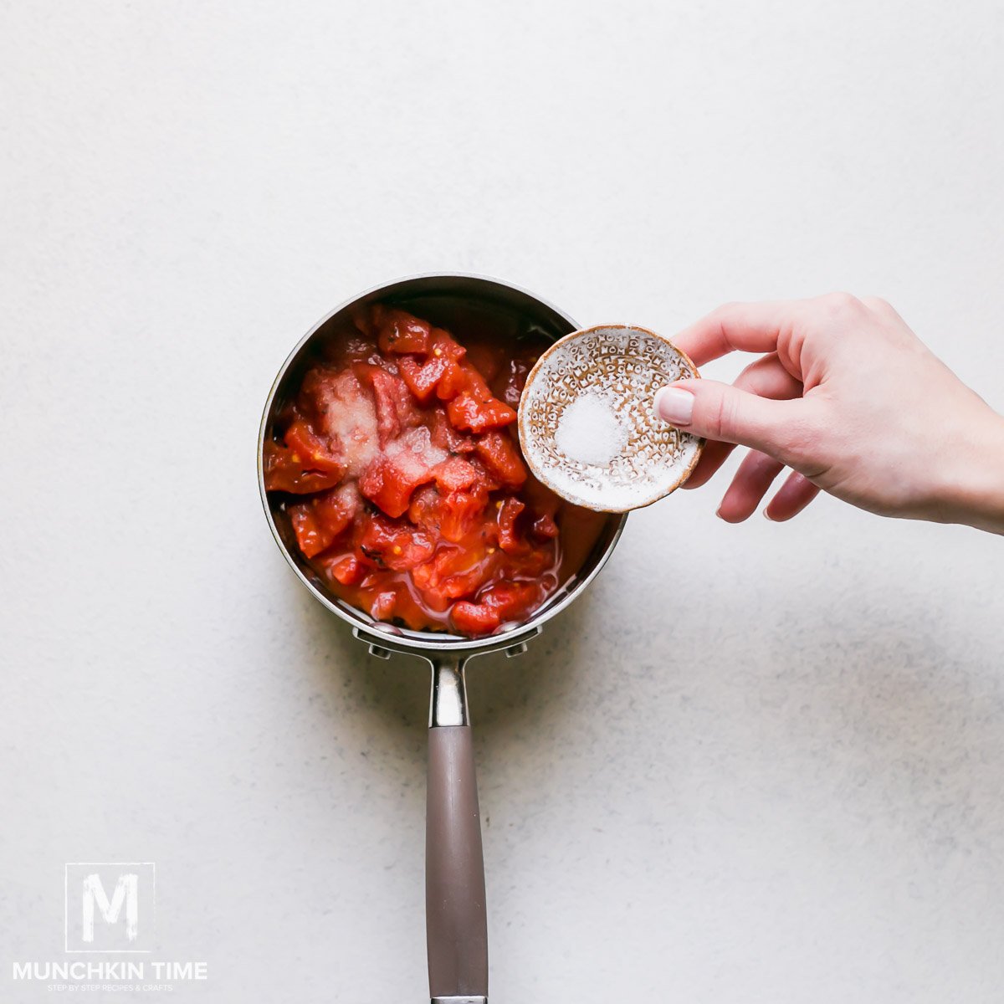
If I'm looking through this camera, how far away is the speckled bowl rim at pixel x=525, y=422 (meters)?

0.66

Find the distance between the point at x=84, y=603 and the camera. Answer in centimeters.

76

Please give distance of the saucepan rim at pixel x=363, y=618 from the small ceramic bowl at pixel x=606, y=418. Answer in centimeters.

14

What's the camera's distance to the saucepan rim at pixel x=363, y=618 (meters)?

0.70

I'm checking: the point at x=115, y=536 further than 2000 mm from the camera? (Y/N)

N.

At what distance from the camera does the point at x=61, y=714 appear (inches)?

30

